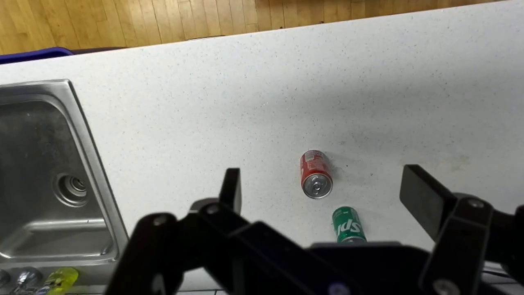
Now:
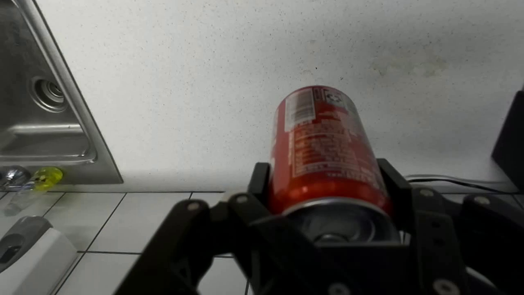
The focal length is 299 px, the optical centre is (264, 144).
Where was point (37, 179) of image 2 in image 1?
[52, 283]
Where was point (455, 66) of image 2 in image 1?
[478, 161]
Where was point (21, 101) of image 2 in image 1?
[42, 197]
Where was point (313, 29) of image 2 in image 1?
[344, 132]
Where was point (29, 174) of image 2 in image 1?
[41, 276]
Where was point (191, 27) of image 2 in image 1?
[229, 132]
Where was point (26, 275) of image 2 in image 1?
out of view
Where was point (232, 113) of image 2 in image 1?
[263, 209]
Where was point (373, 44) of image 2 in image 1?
[400, 144]
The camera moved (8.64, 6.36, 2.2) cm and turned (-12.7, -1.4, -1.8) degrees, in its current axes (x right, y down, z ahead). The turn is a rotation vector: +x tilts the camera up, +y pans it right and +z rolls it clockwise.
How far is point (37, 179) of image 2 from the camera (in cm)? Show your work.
Match in image 1: (52, 283)
Lens distortion: small
Corrected for the turn = (52, 283) rotated by (12.7, 1.4, 1.8) degrees = (74, 201)
Disparity in x = 74 − 37 = 37 px
Pixels from centre = 74 − 264 = -190 px
Depth = (focal length × move right − pixels from centre × move ahead) / disparity = (299 × 8.64 − (-190) × 2.2) / 37 = (2583.36 − (-418)) / 37 = 3001.36 / 37 = 81.1 cm
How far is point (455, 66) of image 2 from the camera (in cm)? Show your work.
Match in image 1: (478, 161)
Lens distortion: small
Corrected for the turn = (478, 161) rotated by (12.7, 1.4, 1.8) degrees = (492, 101)
Disparity in x = 492 − 455 = 37 px
Pixels from centre = 492 − 264 = 228 px
Depth = (focal length × move right − pixels from centre × move ahead) / disparity = (299 × 8.64 − 228 × 2.2) / 37 = (2583.36 − 501.6) / 37 = 2081.76 / 37 = 56.3 cm
